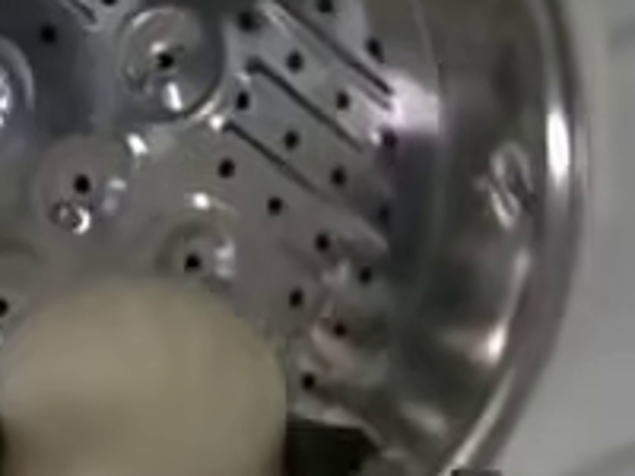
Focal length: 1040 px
Operator: Tell me the distance from the viewpoint to the spot at 620,391.
[A] 302.3 centimeters
[B] 68.0 centimeters
[C] 143.3 centimeters
[D] 32.2 centimeters
Robot: [B]
Operator: What's the z-distance of the spot at 563,141 from the camera?
[A] 21.1 centimeters
[B] 35.8 centimeters
Robot: [B]
Operator: Range to the spot at 115,191?
[A] 17.3 centimeters
[B] 4.1 centimeters
[C] 8.4 centimeters
[D] 35.3 centimeters
Robot: [D]
Operator: Quick one: depth of the spot at 522,134?
[A] 18.0 centimeters
[B] 36.8 centimeters
[C] 75.4 centimeters
Robot: [B]
Operator: How far from the spot at 115,191 is the spot at 490,207?
[A] 13.1 centimeters
[B] 23.5 centimeters
Robot: [A]
Operator: Please determine how far apart the spot at 563,141 and the spot at 522,134 are. Measure in cm.
Robot: 1.5 centimeters.
Operator: From this vantage point, how far off is the spot at 80,220?
[A] 76.6 centimeters
[B] 23.7 centimeters
[C] 35.0 centimeters
[D] 51.8 centimeters
Robot: [C]
Operator: How far is the spot at 620,391 away from the spot at 296,106?
[A] 169.5 centimeters
[B] 17.9 centimeters
[C] 37.9 centimeters
[D] 80.2 centimeters
Robot: [C]
